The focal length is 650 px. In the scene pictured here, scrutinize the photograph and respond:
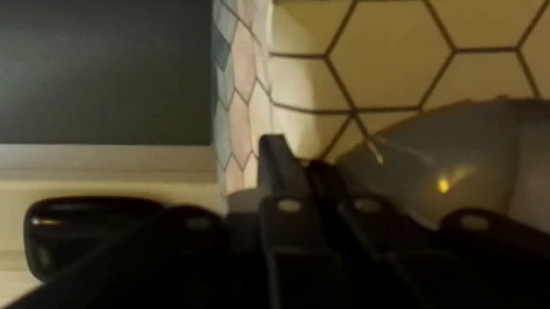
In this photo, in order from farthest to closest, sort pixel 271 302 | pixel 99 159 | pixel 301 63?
pixel 99 159 → pixel 301 63 → pixel 271 302

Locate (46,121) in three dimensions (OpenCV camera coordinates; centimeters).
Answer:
(-18.7, -2.6, 50.9)

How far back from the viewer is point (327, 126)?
0.505ft

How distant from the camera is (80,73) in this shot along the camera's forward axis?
0.580 metres

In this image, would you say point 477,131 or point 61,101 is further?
point 61,101

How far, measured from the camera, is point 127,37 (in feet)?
2.149

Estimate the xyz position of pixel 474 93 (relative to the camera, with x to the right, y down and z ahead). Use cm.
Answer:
(4.5, -1.4, 15.6)

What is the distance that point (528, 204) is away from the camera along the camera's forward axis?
0.165m

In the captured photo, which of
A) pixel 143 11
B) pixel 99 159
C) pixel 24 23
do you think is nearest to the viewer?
pixel 99 159

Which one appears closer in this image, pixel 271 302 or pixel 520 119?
pixel 271 302

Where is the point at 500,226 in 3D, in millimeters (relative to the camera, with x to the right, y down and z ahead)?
(40, 13, 128)

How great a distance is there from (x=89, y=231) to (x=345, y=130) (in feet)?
0.832

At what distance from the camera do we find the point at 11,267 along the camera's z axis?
397mm

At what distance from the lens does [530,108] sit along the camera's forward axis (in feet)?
0.523

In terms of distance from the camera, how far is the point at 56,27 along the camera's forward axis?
0.653 m

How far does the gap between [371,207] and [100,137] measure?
0.399 m

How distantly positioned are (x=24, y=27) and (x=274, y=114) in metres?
0.567

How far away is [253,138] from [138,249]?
3.08 inches

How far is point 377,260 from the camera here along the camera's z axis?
113mm

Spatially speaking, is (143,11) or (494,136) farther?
(143,11)

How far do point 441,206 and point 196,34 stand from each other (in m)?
0.555

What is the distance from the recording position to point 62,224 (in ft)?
1.203
